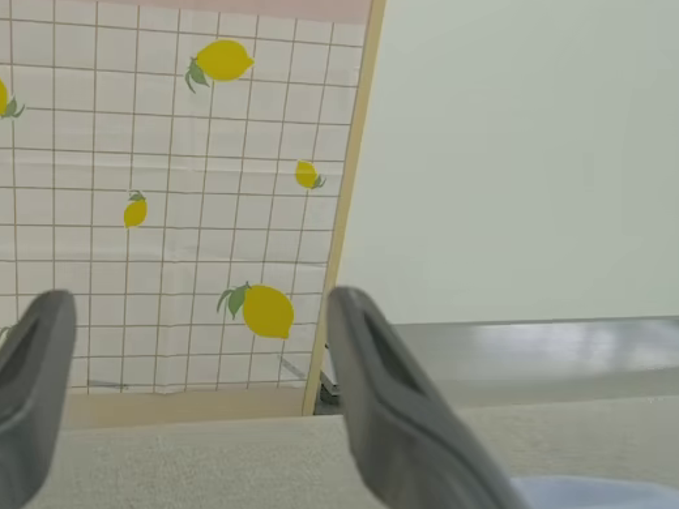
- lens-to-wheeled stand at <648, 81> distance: 130.8 cm
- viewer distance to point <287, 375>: 101.8 cm
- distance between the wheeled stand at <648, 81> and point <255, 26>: 82.2 cm
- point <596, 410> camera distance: 55.0 cm
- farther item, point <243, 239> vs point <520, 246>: Point <520, 246>
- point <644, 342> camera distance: 167.2 cm
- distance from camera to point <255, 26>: 79.7 cm
